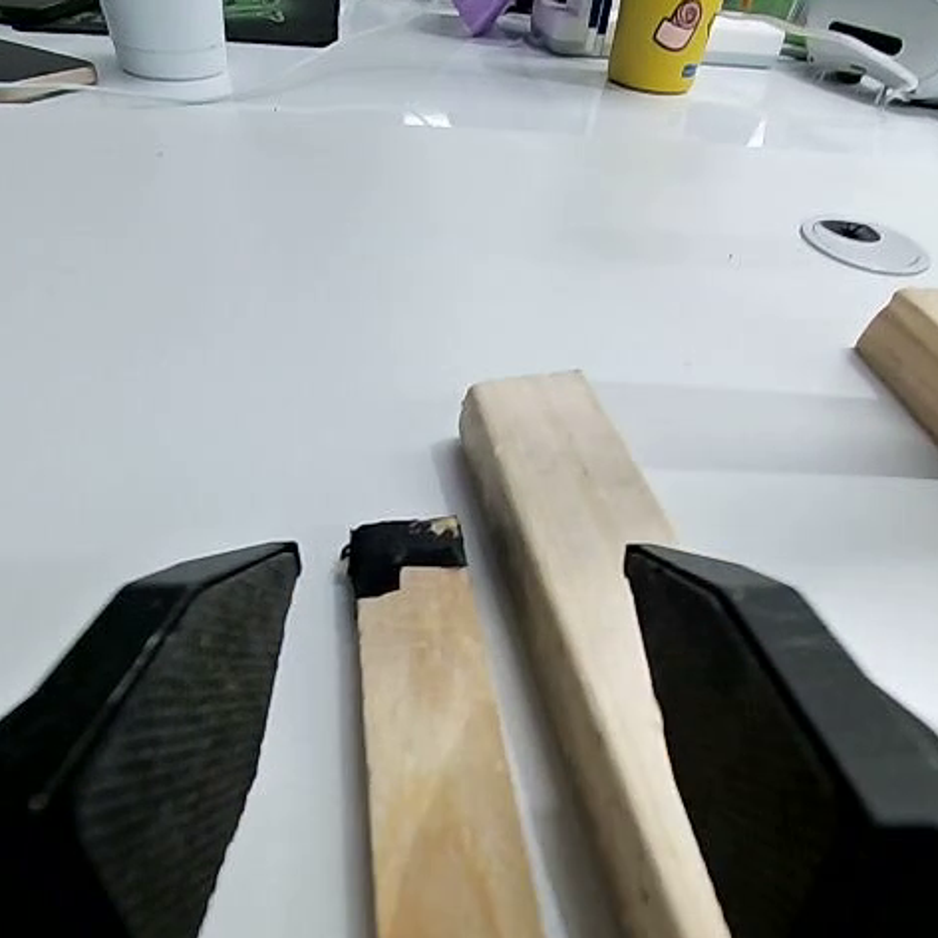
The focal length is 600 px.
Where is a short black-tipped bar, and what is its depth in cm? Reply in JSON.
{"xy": [420, 756], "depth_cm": 10.6}
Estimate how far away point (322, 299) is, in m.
0.22
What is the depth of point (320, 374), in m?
0.19
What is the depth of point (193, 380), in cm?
18.4
